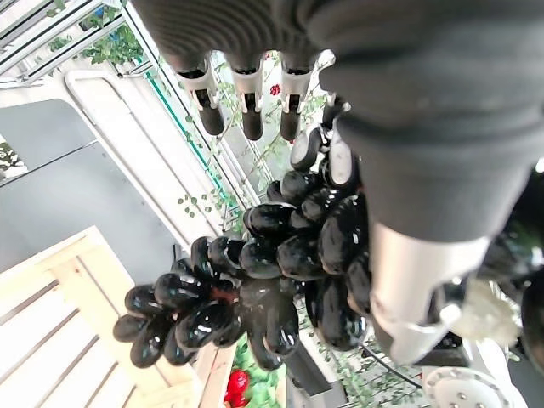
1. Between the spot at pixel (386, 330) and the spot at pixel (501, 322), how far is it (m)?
I'd say 0.13 meters.
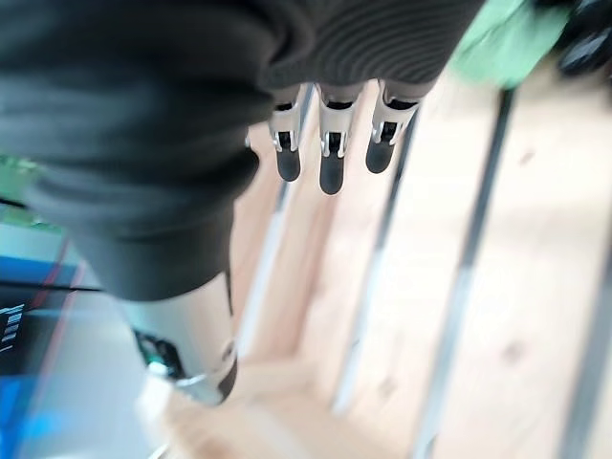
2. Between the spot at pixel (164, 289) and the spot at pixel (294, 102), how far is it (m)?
I'd say 0.10 meters.
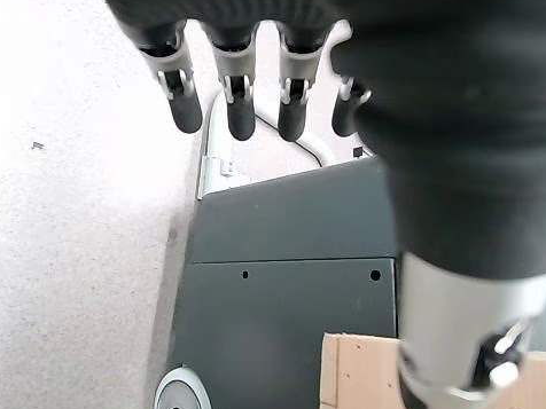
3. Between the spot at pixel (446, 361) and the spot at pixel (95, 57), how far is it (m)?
I'd say 0.71 meters.
